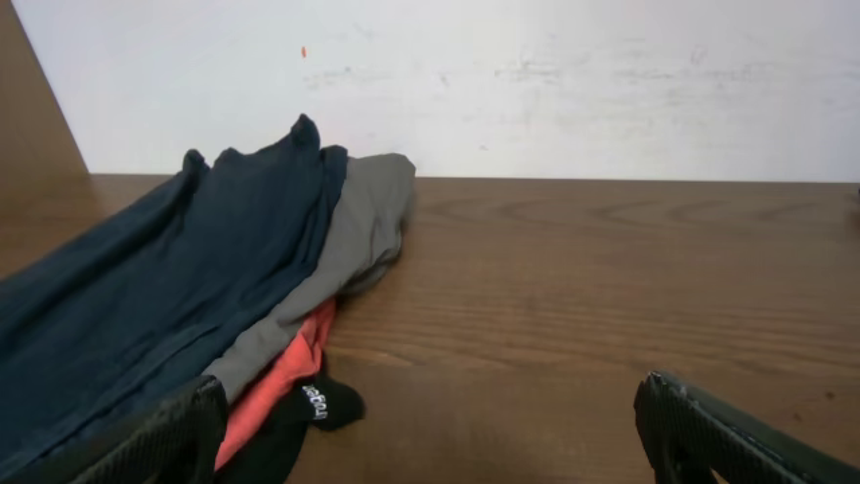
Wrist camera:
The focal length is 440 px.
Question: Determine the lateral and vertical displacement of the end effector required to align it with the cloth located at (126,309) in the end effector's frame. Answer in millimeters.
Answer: You'd move 219 millimeters to the left and 107 millimeters down.

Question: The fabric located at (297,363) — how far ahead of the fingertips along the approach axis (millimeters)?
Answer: Estimated 143 millimeters.

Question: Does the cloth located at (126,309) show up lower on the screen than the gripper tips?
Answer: No.

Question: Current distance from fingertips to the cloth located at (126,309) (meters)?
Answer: 0.306 meters, roughly.

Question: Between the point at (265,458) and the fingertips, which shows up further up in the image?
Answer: The fingertips are further up in the image.

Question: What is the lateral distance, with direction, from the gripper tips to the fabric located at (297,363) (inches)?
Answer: About 3.4 inches to the left.

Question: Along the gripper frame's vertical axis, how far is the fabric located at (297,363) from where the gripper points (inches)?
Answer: You'd move 4.7 inches down.

